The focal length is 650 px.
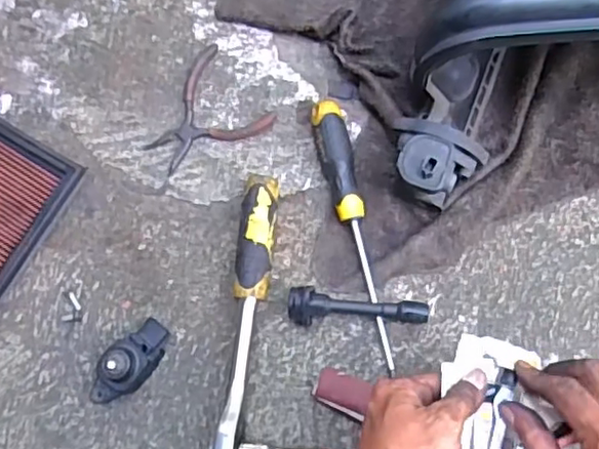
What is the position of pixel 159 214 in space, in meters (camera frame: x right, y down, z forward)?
(-0.133, -0.009, 0.625)

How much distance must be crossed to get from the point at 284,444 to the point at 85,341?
0.208 meters

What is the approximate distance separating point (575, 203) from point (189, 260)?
0.361 m

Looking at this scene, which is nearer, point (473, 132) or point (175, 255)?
point (473, 132)

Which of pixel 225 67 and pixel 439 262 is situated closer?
pixel 439 262

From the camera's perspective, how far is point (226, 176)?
0.620 meters

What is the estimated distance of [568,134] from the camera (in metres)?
0.587

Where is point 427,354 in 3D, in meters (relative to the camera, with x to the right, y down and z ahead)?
(0.111, 0.113, 0.559)

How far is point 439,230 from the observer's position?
56.7cm

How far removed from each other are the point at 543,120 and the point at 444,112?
9.6cm

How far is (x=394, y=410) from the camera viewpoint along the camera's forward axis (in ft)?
1.287

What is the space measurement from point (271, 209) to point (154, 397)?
0.198 m

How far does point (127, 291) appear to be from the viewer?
2.011ft

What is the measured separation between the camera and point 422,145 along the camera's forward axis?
52.3 centimetres

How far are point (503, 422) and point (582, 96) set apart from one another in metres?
0.320

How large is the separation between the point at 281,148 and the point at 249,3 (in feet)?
0.482

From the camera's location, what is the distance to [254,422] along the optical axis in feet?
1.846

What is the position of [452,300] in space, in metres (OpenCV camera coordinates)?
(0.136, 0.068, 0.569)

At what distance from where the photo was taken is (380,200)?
23.48 inches

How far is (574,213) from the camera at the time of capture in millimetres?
579
